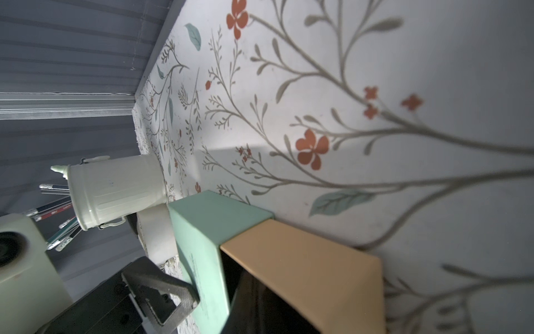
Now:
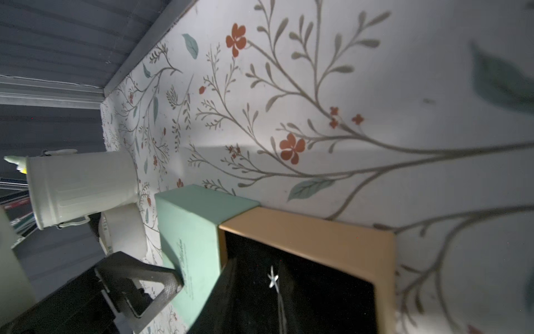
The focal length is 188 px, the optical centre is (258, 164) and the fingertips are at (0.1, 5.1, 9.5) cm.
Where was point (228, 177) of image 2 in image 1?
[241, 183]
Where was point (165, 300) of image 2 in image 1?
[183, 314]
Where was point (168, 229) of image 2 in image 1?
[181, 240]
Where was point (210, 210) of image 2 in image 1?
[215, 226]
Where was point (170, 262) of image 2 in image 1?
[187, 274]
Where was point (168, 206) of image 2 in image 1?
[177, 217]
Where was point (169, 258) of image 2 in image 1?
[186, 270]
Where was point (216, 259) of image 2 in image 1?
[222, 284]
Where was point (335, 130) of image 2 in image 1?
[374, 122]
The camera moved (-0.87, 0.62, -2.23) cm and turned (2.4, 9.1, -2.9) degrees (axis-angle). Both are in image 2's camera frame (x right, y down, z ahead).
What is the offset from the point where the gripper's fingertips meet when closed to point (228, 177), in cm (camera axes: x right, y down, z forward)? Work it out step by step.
Match in image 1: (241, 183)
Lens distortion: small
With the camera's turn undone = (241, 183) rotated by (-2.4, -9.1, 2.9) degrees = (209, 190)
Disparity in x = 209 − 228 = -19 px
Pixels from centre = 209 − 258 = -49 px
Depth = (focal length × move right − pixels from centre × move ahead) ÷ disparity = (188 × (-0.87) − (-49) × (-2.23)) ÷ (-19) = (-163.56 − 109.27) ÷ (-19) = -272.83 ÷ (-19) = 14.4 cm
Right of the camera = (x − centre x) × depth ÷ focal length = (228 − 258) × 14.4 ÷ 188 = -2.3 cm
Down from the camera = (y − centre y) × depth ÷ focal length = (177 − 164) × 14.4 ÷ 188 = 1.0 cm
From the fingertips = (right, down, depth) − fingertips = (-2.3, 1.0, 14.4) − (0.1, 5.1, 9.5) = (-2.4, -4.1, 4.9) cm
If I closed now, would that point be between the fingertips? no
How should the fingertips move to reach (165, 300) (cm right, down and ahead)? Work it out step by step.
Match in image 1: (183, 314)
Lens distortion: small
With the camera's turn undone = (183, 314) rotated by (-2.4, -9.1, 2.9) degrees = (133, 336)
Disparity in y = 336 − 300 = 36 px
Pixels from centre = 336 − 164 = 172 px
Depth = (focal length × move down − pixels from centre × move ahead) ÷ disparity = (188 × 0.62 − 172 × (-2.23)) ÷ 36 = (116.56 − (-383.56)) ÷ 36 = 500.12 ÷ 36 = 13.9 cm
Right of the camera ≈ -6.9 cm
Down from the camera ≈ 9.4 cm
From the fingertips = (right, down, depth) − fingertips = (-6.9, 9.4, 13.9) − (0.1, 5.1, 9.5) = (-7.0, 4.3, 4.4) cm
If I closed now, would that point be between the fingertips? no
